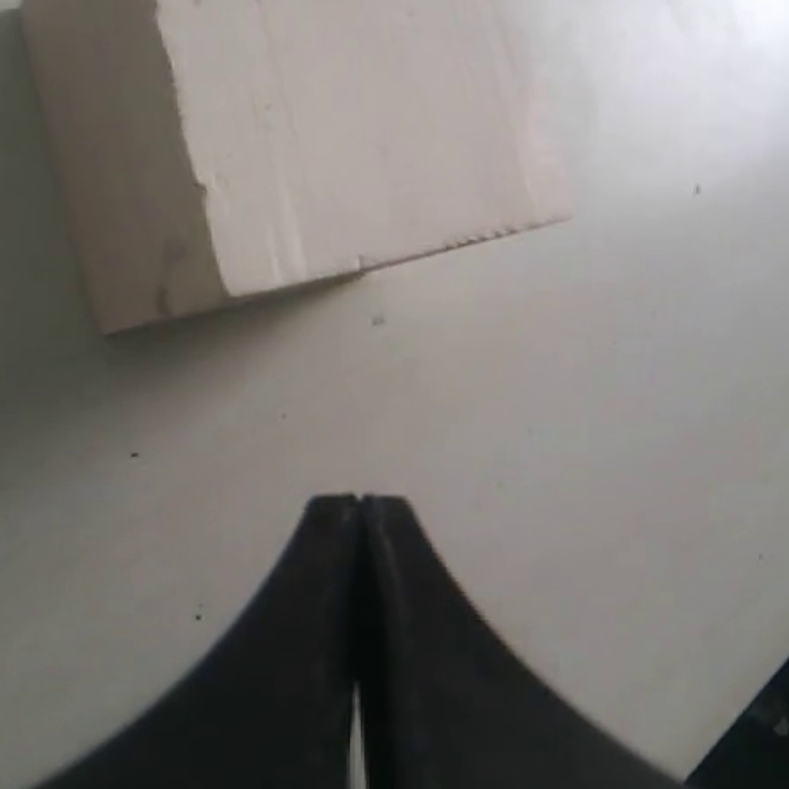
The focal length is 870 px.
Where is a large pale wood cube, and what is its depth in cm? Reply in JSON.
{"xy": [281, 111], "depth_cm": 14.3}
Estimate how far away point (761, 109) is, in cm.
34.4
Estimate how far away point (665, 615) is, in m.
0.291
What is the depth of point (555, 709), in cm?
7.1
